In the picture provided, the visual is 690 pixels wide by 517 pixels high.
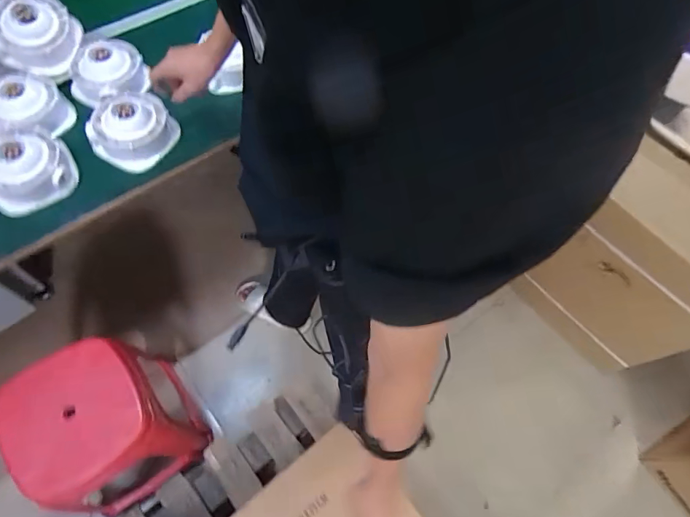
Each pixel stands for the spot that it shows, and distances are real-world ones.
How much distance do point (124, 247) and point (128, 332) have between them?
0.35 meters

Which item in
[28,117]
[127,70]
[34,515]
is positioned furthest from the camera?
[34,515]

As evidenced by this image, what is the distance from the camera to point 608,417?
1349 millimetres

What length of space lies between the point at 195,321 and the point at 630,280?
1270mm

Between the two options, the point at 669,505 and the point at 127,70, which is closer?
the point at 127,70

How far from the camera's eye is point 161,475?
1029 mm

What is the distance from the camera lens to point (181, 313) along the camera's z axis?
1.36 m

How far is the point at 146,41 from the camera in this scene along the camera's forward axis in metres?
0.77

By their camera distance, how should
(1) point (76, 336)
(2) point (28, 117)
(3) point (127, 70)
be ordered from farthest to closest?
(1) point (76, 336) > (3) point (127, 70) > (2) point (28, 117)

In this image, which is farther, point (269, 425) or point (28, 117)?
point (269, 425)

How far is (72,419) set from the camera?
0.75 meters

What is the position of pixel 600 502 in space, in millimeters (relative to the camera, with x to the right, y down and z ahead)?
(723, 704, 1256)

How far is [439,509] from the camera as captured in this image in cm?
111.8

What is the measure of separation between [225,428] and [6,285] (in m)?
0.74

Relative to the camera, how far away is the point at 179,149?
29.87 inches

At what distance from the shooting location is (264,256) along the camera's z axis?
1.51 meters

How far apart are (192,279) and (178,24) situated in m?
0.88

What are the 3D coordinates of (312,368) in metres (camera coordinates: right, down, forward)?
(-0.104, 0.324, 1.200)

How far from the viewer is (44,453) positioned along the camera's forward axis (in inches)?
27.98

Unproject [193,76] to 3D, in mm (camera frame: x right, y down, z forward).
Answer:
(-237, -279, 619)

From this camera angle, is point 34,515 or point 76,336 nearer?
point 34,515

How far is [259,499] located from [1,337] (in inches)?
34.52

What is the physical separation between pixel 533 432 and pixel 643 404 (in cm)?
43.4
